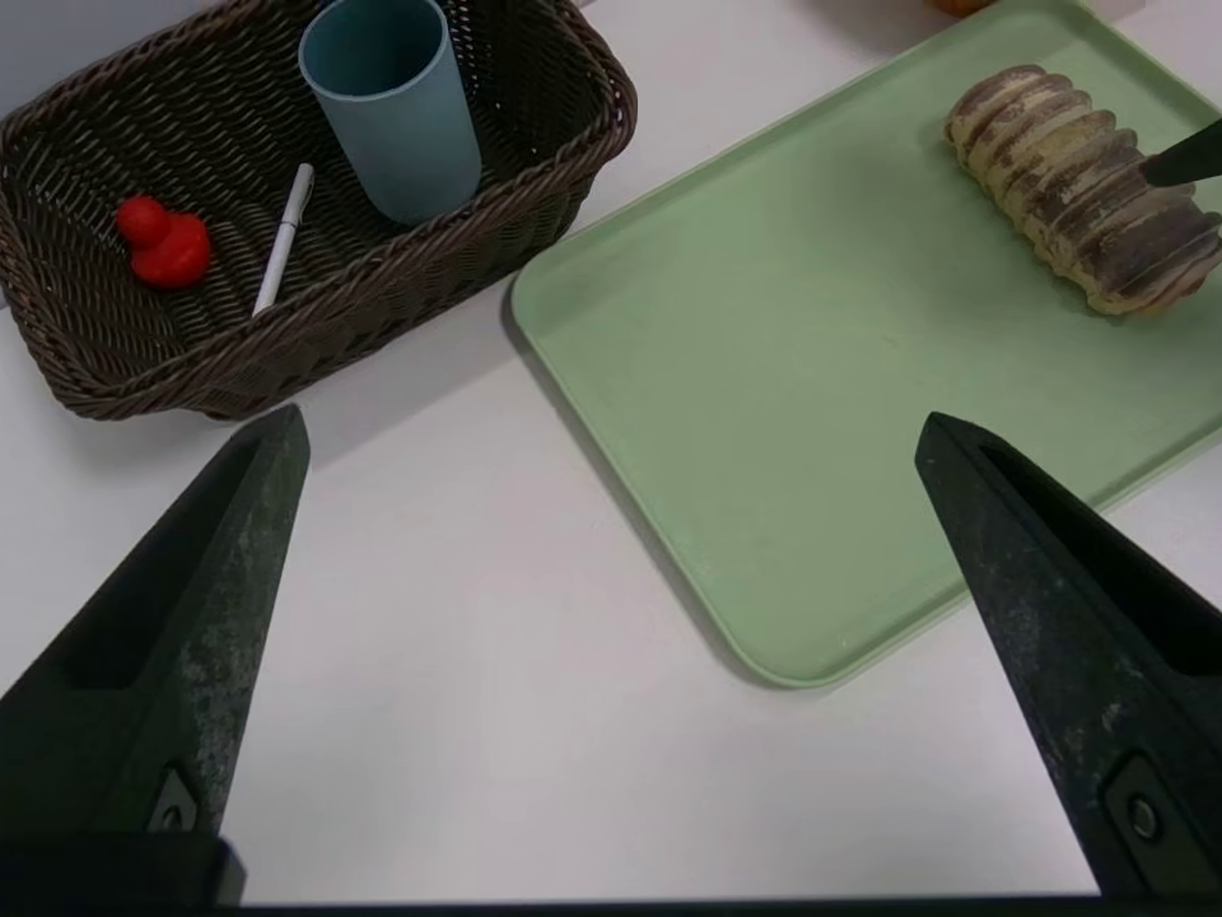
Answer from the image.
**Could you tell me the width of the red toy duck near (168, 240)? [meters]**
around 0.040 m

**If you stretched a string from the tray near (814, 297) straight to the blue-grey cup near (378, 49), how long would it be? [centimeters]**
around 26.0 cm

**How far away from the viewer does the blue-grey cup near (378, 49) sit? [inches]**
around 16.5 in

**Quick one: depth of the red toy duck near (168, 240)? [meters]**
around 0.456 m

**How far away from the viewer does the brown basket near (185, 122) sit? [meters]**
around 0.450 m

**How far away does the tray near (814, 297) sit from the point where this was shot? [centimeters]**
around 43.5 cm

